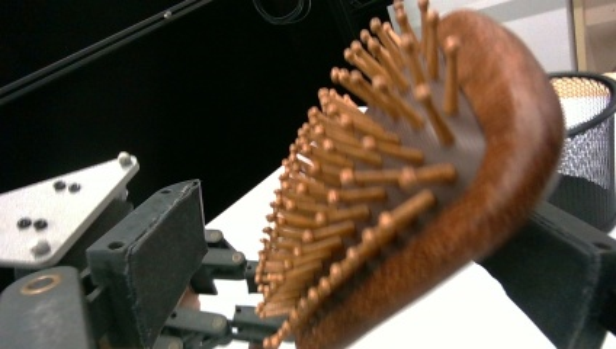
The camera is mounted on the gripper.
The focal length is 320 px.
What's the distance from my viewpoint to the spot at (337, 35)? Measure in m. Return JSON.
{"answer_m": 1.530}

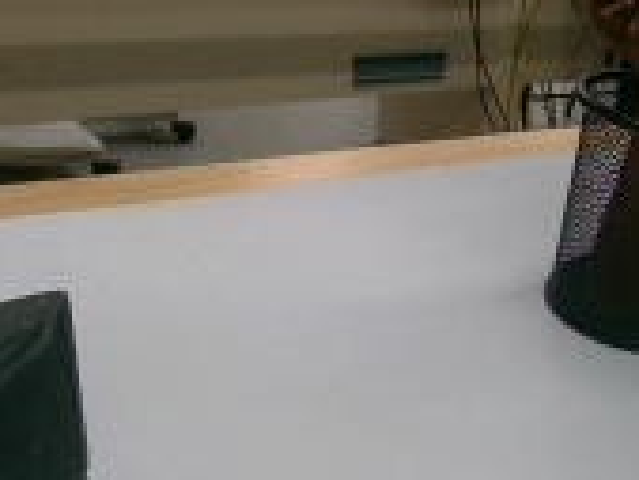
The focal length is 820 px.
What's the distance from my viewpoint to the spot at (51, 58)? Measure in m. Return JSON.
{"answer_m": 1.417}

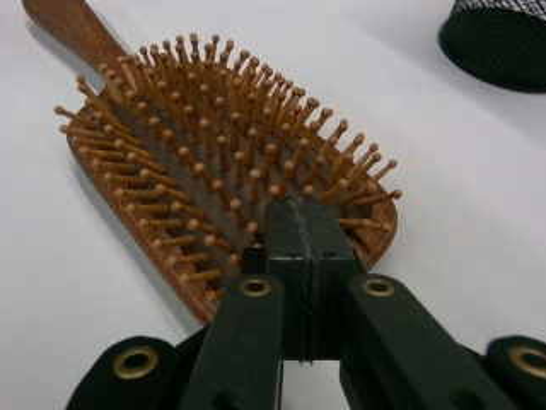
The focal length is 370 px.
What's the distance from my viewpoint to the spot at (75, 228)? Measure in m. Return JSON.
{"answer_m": 0.137}

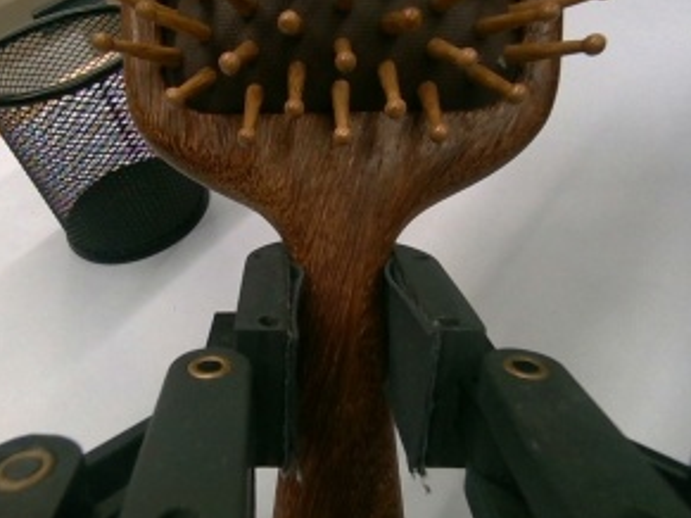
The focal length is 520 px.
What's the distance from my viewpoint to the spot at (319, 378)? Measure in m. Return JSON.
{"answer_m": 0.087}

